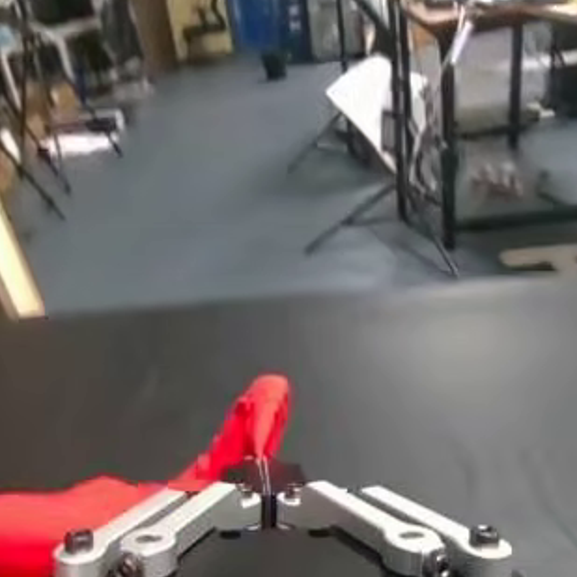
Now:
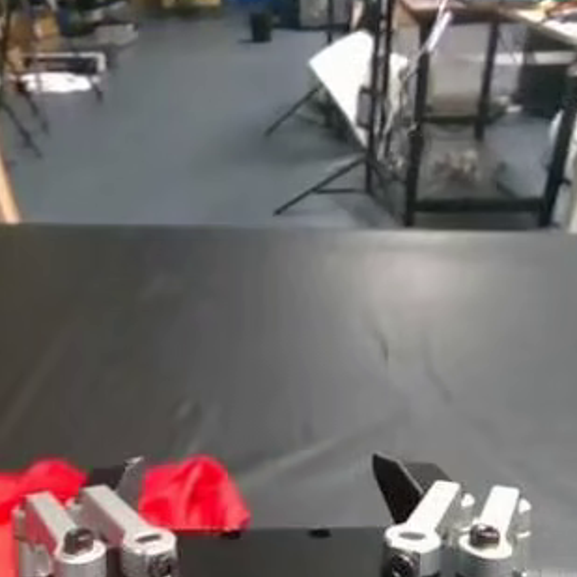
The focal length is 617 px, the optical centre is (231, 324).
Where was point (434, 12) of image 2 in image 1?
[453, 23]
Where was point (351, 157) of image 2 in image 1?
[381, 184]
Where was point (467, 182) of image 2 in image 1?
[509, 195]
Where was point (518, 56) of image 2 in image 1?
[545, 60]
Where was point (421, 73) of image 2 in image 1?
[445, 89]
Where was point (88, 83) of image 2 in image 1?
[108, 141]
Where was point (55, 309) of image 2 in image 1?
[17, 441]
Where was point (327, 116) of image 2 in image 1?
[350, 144]
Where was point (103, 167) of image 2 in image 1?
[127, 222]
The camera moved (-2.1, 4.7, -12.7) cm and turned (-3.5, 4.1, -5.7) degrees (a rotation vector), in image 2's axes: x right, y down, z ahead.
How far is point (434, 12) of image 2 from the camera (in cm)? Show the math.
In image 1: (453, 23)
Lens distortion: small
With the camera's turn undone = (453, 23) rotated by (3.5, -4.1, 5.7) degrees = (441, 5)
Shift in x = 441 − 434 = 7 px, too small to triangulate
Depth by eye ≈ 185.1 cm
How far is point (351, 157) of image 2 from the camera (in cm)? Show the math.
In image 1: (381, 184)
Lens distortion: small
With the camera's turn undone = (381, 184) rotated by (3.5, -4.1, 5.7) degrees = (352, 160)
Shift in y = 160 − 157 = 3 px, too small to triangulate
Depth by eye ≈ 292.5 cm
